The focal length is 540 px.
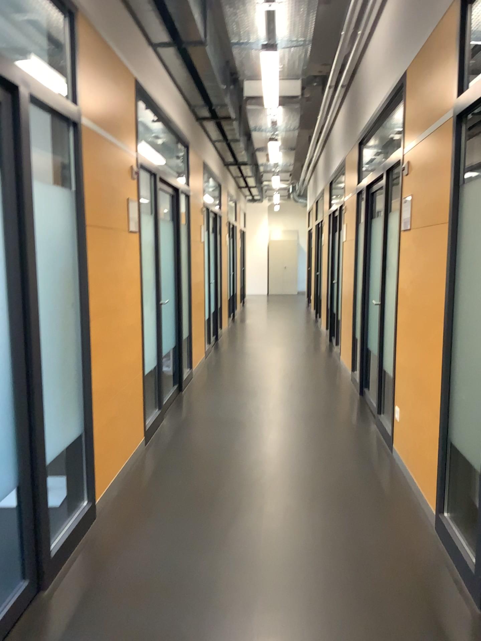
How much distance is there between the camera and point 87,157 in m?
2.79

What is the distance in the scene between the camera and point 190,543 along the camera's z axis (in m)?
2.65

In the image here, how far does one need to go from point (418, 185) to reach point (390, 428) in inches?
68.6

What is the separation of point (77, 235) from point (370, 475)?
7.60 ft

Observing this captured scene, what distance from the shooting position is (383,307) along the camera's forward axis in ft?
13.4

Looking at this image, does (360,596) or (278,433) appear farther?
(278,433)

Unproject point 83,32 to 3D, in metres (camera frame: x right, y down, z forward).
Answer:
(-0.79, -1.42, 2.66)

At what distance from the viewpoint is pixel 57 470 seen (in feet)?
8.09

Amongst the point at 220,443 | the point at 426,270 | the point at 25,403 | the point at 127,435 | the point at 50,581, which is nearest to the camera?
the point at 25,403

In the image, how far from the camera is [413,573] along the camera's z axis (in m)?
2.39

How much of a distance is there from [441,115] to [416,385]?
4.84 ft

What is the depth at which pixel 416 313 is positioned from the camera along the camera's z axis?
311 cm

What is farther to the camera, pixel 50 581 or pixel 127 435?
pixel 127 435

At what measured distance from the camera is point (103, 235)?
9.98 feet

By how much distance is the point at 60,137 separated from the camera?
2488 mm

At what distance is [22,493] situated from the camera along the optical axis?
2154 millimetres

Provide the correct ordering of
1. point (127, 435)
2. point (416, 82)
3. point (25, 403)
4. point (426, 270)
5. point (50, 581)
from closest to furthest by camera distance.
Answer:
point (25, 403), point (50, 581), point (426, 270), point (416, 82), point (127, 435)

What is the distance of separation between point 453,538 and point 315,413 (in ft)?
7.53

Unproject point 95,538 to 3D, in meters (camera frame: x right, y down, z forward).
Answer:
(-0.74, 1.12, 2.71)

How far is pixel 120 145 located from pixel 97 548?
2338 mm

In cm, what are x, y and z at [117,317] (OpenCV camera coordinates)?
(-78, 0, 338)

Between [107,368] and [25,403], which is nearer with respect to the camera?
[25,403]

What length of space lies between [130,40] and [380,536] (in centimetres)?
328
